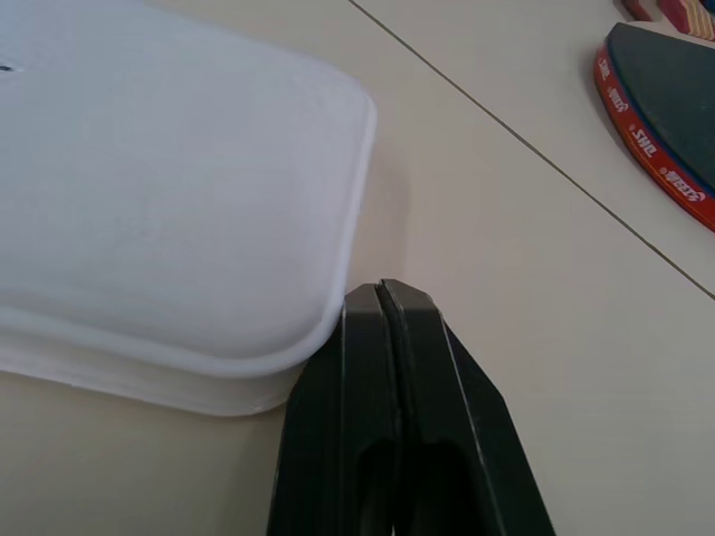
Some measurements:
Q: Find the distance between the box located at (168, 211) and the camera. A rough figure will do.
A: 3 inches
Q: What's nearer the camera in this picture, the surface at (661, 135) or the surface at (133, 379)?
A: The surface at (133, 379)
Q: How far from the camera would you say the surface at (165, 235) is? A rough figure will do.
A: 3 inches
Q: Please identify which of the surface at (683, 166) and the surface at (248, 390) is nearest the camera.
A: The surface at (248, 390)
Q: What's the camera depth reading for the surface at (247, 275)? A rough figure will do.
A: 3 inches
Q: Find the depth of the surface at (108, 352). A rough figure will do.
A: 3 inches
Q: In three-dimensional space, how far apart are the box located at (168, 211) and the surface at (108, 352)? A rough figure will do.
A: 1 inch
Q: Tell me the distance between the surface at (165, 235) and the surface at (133, 379). A rough figure will do.
A: 1 inch
